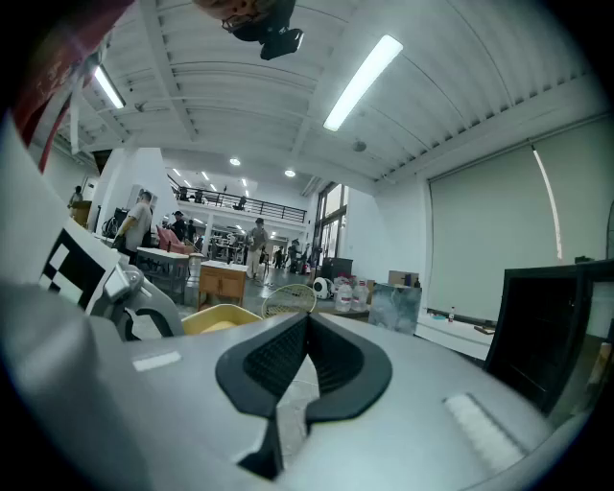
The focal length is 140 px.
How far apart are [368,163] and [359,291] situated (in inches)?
94.16

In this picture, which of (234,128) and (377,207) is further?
(377,207)

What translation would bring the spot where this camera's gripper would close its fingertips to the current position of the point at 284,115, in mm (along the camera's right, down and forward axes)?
(-325, -1715, 1448)

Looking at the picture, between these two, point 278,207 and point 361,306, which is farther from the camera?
point 278,207

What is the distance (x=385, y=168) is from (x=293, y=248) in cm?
537.0

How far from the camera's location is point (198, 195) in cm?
620.8

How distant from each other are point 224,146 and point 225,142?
0.088 metres

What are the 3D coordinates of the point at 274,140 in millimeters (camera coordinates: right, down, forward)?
(-569, -1650, 2073)

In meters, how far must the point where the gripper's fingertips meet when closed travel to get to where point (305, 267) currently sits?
6.426

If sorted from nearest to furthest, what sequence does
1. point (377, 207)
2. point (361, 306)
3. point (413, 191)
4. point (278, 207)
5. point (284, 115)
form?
point (284, 115), point (413, 191), point (361, 306), point (377, 207), point (278, 207)

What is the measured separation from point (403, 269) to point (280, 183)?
652.5cm

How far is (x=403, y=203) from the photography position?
2.324m

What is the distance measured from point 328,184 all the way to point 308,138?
14.233 ft

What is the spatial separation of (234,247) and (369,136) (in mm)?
6421

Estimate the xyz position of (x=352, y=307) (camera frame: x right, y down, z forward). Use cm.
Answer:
(80.8, 125.4, 250.9)

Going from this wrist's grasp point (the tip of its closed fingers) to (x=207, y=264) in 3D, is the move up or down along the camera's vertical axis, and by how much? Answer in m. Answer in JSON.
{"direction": "down", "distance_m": 0.267}

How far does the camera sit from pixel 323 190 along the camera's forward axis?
663.2 centimetres

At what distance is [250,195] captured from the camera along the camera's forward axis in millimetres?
7260

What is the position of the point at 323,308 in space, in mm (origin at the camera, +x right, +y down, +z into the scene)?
(251, 1187, 2384)

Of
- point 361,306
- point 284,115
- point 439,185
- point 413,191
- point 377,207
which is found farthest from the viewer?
point 377,207

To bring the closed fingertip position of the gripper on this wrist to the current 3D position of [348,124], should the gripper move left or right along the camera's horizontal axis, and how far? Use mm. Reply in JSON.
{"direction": "right", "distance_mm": 549}

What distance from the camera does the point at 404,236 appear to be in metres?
2.240

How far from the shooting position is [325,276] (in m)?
3.168

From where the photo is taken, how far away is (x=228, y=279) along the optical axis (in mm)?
1734

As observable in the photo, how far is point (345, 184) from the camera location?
2774mm

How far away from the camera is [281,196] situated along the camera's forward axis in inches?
283.40
